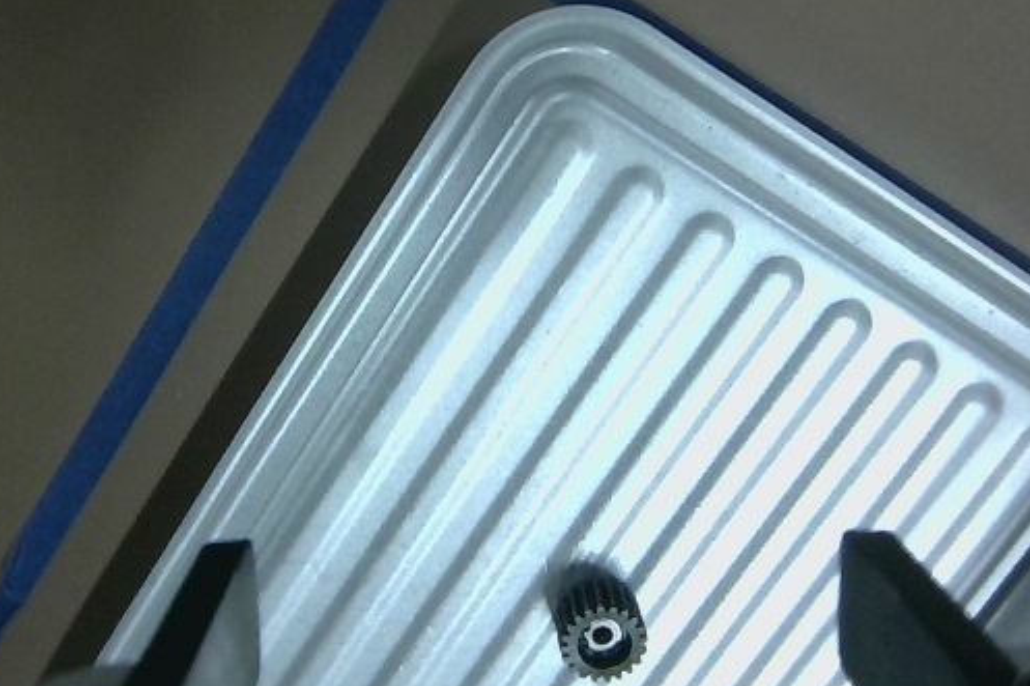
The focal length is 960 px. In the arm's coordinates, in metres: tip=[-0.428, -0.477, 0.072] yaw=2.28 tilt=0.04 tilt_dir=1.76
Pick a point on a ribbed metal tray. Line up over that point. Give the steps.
Ribbed metal tray: pixel (635, 330)
Spot straight below the gripper: (510, 412)
Gap right in the image ≈ 0.030 m
Gap up in the image ≈ 0.019 m
Image right, in the arm's axes = (cos(yaw), sin(yaw)) = (cos(2.28), sin(2.28)) = (-0.651, 0.759)
Image up, in the arm's axes = (-sin(yaw), cos(yaw)) = (-0.759, -0.651)
Move = gap right × image right + gap up × image up = 0.030 × (-0.651, 0.759) + 0.019 × (-0.759, -0.651) = (-0.034, 0.010) m
New position = tip + move = (-0.428, -0.477) + (-0.034, 0.010) = (-0.462, -0.467) m
Length of the move = √((-0.034)² + 0.010²) = 0.035 m
Already lined up (within 0.02 m)? 0.035 ≥ 0.02, so no
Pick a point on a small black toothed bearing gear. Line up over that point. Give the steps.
Small black toothed bearing gear: pixel (597, 616)
Spot straight below the gripper: (510, 412)
Gap right in the image ≈ 0.019 m
Gap up in the image ≈ -0.048 m
Image right, in the arm's axes = (cos(yaw), sin(yaw)) = (cos(2.28), sin(2.28)) = (-0.651, 0.759)
Image up, in the arm's axes = (-sin(yaw), cos(yaw)) = (-0.759, -0.651)
Move = gap right × image right + gap up × image up = 0.019 × (-0.651, 0.759) + (-0.048) × (-0.759, -0.651) = (0.024, 0.046) m
New position = tip + move = (-0.428, -0.477) + (0.024, 0.046) = (-0.404, -0.431) m
Length of the move = √(0.024² + 0.046²) = 0.052 m
Already lined up (within 0.02 m)? 0.052 ≥ 0.02, so no
